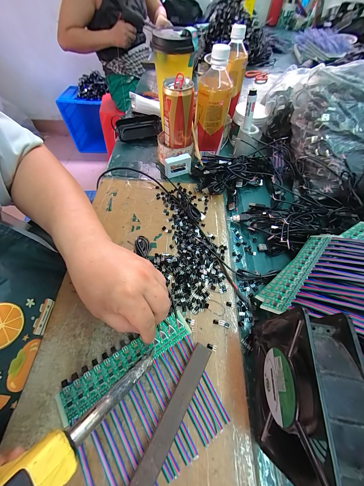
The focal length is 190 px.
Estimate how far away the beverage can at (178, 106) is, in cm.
36.8
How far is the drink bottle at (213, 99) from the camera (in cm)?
37.8
